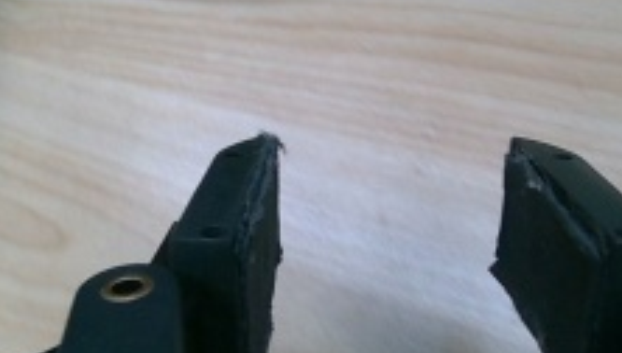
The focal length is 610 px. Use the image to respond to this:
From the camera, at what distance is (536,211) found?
3.43 inches

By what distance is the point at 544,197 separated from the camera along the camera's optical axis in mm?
84

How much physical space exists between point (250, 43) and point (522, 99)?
0.076 meters

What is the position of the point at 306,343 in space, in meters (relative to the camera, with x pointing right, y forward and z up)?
(-0.001, 0.126, -0.034)

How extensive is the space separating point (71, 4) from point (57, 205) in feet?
0.238

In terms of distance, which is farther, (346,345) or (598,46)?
(598,46)

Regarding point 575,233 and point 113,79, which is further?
point 113,79

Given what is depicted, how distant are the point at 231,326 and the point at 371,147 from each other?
8.3 cm

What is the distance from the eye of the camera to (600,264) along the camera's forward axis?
0.230ft

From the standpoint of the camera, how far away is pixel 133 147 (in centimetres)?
15.7

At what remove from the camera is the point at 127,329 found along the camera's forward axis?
6.4 cm

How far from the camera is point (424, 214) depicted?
14.0 centimetres

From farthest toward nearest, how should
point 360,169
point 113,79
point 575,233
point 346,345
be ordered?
point 113,79
point 360,169
point 346,345
point 575,233

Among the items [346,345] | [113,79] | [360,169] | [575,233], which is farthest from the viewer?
[113,79]

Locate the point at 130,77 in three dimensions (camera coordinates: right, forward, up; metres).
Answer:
(-0.050, 0.171, 0.028)

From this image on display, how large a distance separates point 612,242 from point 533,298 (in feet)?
0.076

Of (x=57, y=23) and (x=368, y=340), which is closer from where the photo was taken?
(x=368, y=340)

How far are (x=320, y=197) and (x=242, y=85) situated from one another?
4.2 centimetres

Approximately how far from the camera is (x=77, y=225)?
0.146 meters

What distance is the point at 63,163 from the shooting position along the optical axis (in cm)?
15.6

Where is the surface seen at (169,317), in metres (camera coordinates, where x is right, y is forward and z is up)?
(-0.015, 0.065, -0.015)

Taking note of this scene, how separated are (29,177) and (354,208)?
8.1 centimetres

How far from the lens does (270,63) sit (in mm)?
169
